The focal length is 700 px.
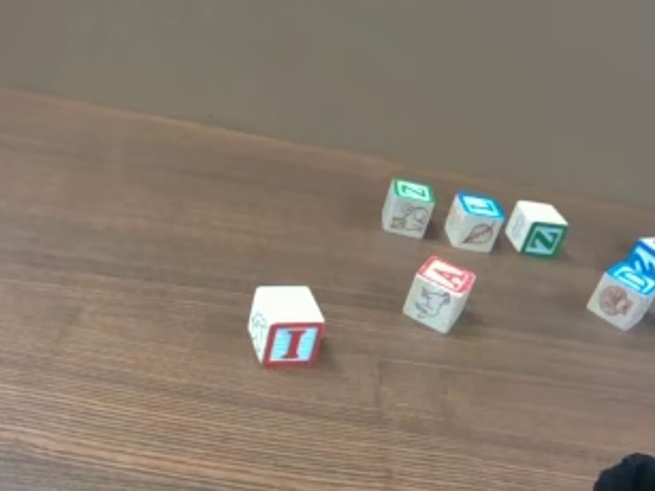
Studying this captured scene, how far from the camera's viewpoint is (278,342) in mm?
356

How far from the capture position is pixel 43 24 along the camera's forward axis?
56.4cm

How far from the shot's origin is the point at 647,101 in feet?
2.026

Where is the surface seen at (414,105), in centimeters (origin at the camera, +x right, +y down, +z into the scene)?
(7.5, -12.2, 61.2)

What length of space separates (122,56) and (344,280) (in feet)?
0.964

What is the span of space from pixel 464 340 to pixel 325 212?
153 mm

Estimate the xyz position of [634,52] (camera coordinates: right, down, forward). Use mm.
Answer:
(255, -161, 595)

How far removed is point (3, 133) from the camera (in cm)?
51.4

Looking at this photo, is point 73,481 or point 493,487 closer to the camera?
point 73,481

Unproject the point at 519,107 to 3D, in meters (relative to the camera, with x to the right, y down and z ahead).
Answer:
(0.166, -0.120, 0.617)

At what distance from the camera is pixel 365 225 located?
1.685 ft

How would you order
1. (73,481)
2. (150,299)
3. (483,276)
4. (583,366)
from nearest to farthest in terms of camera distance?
(73,481) → (150,299) → (583,366) → (483,276)

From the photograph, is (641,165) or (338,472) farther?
(641,165)

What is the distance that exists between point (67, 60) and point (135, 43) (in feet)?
0.206

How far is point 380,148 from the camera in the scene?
63.2 cm

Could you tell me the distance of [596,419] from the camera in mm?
386

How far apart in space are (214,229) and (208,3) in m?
0.212

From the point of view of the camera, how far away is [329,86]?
601 millimetres

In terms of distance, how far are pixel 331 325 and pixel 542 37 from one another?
0.334 metres

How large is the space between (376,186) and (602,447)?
27.8cm

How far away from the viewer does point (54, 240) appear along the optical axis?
40.9 cm

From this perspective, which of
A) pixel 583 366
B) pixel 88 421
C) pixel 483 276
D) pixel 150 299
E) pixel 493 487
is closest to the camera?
pixel 88 421

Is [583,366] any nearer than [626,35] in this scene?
Yes
